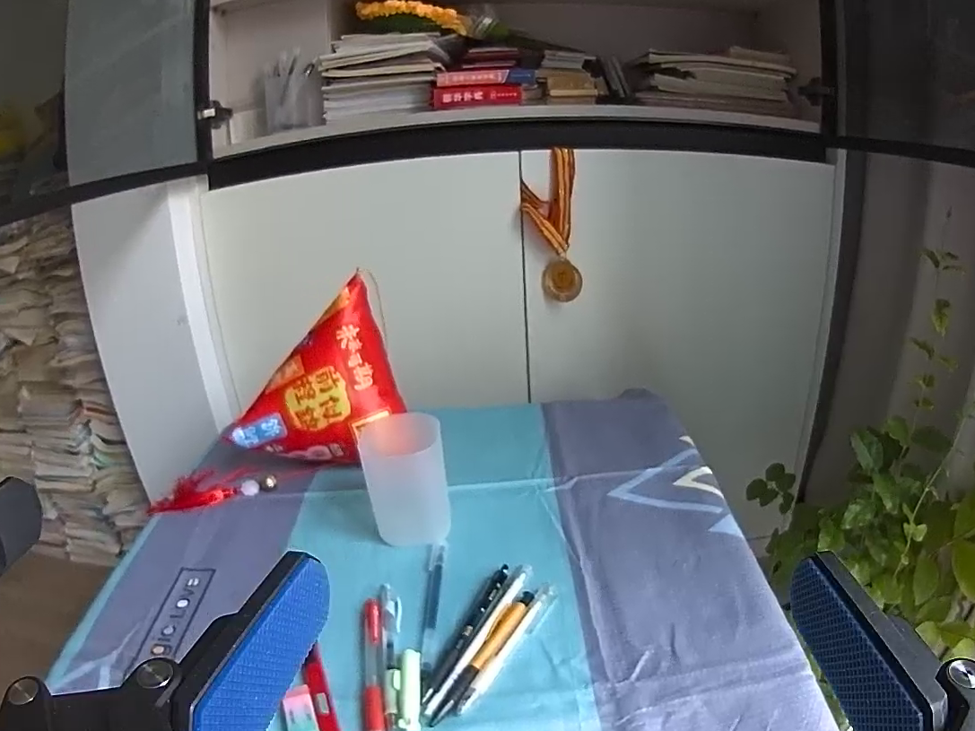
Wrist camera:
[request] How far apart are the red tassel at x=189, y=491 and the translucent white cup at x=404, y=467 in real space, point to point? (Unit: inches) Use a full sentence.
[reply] The translucent white cup at x=404, y=467 lies at a distance from the red tassel at x=189, y=491 of about 11.6 in.
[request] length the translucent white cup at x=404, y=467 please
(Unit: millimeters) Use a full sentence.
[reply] The span of the translucent white cup at x=404, y=467 along its longest direction is 113 mm.
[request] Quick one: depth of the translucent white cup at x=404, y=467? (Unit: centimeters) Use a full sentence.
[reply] The z-distance from the camera to the translucent white cup at x=404, y=467 is 41.1 cm.
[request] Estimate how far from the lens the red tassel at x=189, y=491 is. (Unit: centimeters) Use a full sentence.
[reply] Along the camera's viewing axis, the red tassel at x=189, y=491 is 49.2 cm out.
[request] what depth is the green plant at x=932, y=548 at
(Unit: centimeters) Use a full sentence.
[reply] Relative to the camera, the green plant at x=932, y=548 sits at a depth of 53.4 cm.
